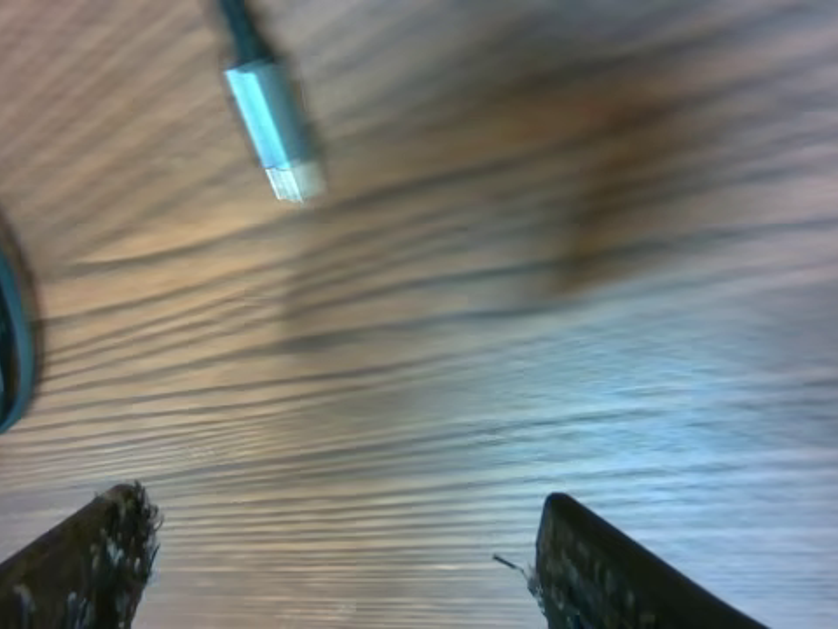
The silver-tipped plug seen at [264, 95] is the target. How far do I shift sideways and vertically to align (inches)? Answer: Jog 0.7 inches left and 2.5 inches up.
Along the gripper's pointing direction, how far is the fingertip plane from the silver-tipped plug seen at [264, 95] (inches)? Answer: Something like 2.3 inches.
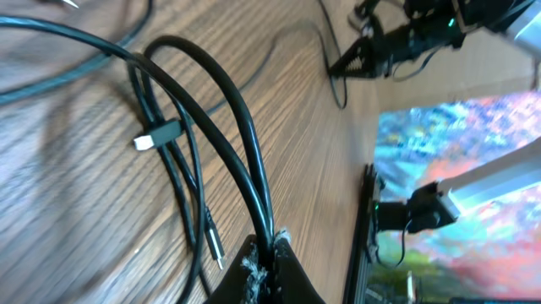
Along the gripper's pointing direction, how far is the fingertip plane from the small plug seen at [211, 231] (inches)? Answer: Something like 3.0 inches.
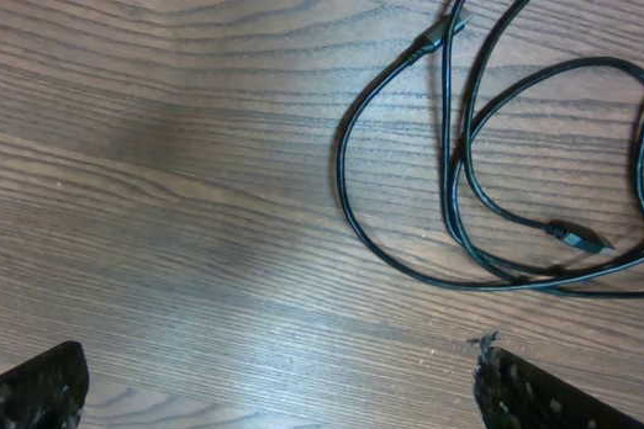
Along the gripper's pointing direction, how far is the fingertip plane from the small plug seen at [577, 236] (inches)? Answer: Something like 6.3 inches.
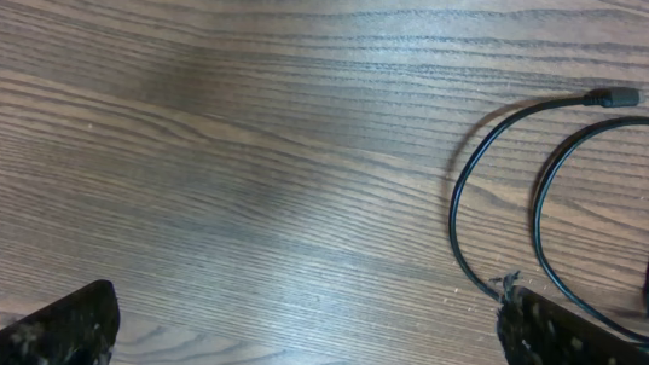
Along the gripper's pointing direction, how far is the fingertip plane from the small plug seen at [609, 97] (inches)? Answer: Something like 6.6 inches.
